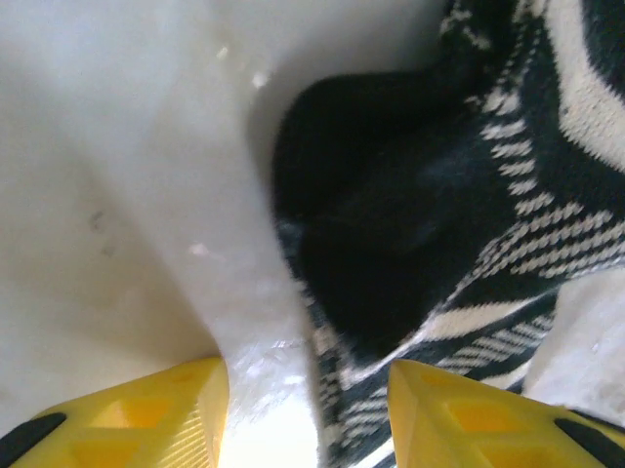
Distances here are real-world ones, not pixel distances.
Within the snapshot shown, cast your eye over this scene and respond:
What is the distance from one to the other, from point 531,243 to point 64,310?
0.10 m

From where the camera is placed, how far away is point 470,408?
0.07 metres

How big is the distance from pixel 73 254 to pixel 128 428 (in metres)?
0.03

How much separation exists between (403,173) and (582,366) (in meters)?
0.20

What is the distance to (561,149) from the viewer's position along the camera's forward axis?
0.08 m

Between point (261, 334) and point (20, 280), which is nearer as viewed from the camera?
point (20, 280)

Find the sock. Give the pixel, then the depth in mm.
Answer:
(420, 195), 76 mm

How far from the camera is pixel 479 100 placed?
72 millimetres

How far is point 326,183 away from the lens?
0.07 meters

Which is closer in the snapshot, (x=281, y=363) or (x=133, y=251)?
(x=133, y=251)

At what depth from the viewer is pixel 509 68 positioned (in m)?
0.07

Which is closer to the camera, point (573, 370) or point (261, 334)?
point (261, 334)

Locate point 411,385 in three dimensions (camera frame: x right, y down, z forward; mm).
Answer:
(21, 30, 76)

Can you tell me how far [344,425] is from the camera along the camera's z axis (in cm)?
10.9

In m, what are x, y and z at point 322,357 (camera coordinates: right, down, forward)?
(0.005, 0.033, 0.105)

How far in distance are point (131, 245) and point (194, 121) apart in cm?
2.5

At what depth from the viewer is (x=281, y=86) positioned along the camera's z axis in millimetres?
63

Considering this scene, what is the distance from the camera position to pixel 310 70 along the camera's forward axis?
0.209 ft
